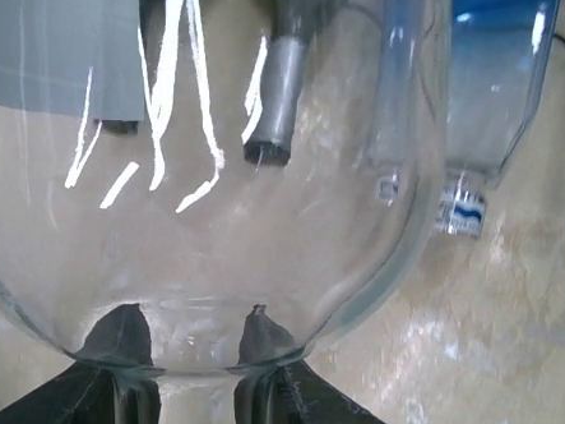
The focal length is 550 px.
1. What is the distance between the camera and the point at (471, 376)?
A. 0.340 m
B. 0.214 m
A.
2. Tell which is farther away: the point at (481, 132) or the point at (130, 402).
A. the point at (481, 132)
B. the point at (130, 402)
A.
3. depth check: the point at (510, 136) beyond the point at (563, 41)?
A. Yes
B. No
B.
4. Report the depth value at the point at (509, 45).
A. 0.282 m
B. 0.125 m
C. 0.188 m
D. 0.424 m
A.
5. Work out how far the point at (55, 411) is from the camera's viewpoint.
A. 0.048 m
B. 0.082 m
B.
